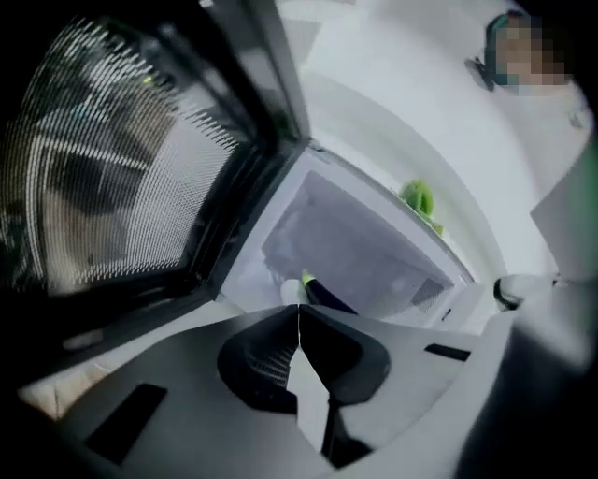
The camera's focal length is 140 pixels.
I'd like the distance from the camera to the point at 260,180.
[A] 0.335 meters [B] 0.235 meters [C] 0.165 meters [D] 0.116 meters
[D] 0.116 meters
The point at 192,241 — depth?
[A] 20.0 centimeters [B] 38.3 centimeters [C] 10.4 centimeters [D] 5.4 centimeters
[C] 10.4 centimeters
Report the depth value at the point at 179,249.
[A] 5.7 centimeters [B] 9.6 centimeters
[B] 9.6 centimeters
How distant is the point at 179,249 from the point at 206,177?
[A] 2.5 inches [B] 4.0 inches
[A] 2.5 inches
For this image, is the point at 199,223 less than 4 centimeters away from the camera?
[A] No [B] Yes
[A] No
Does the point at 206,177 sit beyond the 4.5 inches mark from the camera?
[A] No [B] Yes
[A] No
